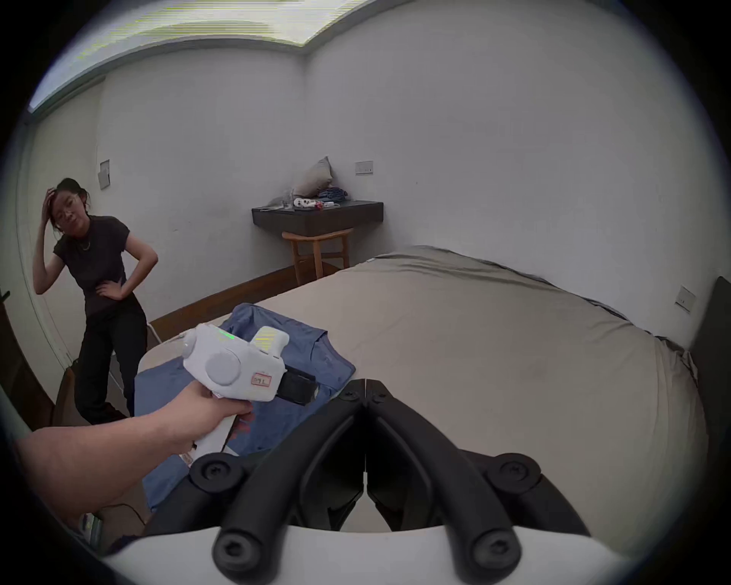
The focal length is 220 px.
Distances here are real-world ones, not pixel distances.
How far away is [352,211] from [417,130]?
2.100ft

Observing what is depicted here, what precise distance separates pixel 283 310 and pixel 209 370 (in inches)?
21.69

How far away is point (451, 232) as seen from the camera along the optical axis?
1148 millimetres

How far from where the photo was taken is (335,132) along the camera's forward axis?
54.82 inches

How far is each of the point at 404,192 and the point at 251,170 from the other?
1.25m

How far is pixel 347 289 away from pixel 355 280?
83 millimetres

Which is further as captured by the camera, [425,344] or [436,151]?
[436,151]

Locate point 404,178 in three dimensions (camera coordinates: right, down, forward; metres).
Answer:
(0.244, -0.711, 1.206)

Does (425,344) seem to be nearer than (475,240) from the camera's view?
Yes

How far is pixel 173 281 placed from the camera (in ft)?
4.17

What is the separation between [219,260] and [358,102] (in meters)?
1.63

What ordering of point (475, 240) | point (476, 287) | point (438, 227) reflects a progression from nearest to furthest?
point (476, 287)
point (475, 240)
point (438, 227)

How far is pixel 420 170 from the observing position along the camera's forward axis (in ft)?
3.65

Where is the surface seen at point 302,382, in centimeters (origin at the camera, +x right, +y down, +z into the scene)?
(-7.8, 11.0, 24.6)

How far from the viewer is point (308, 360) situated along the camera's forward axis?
47.9 cm

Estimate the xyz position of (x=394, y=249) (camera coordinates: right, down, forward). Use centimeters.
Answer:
(20.1, -30.5, 148.0)

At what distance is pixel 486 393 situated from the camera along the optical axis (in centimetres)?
37.9

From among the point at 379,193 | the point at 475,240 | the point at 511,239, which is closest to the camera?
the point at 511,239

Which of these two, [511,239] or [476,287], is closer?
[476,287]

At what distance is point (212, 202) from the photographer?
1.32 m

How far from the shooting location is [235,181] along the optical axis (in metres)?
1.39

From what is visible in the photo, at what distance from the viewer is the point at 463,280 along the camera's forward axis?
859mm

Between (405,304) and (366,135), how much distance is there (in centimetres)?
125.6
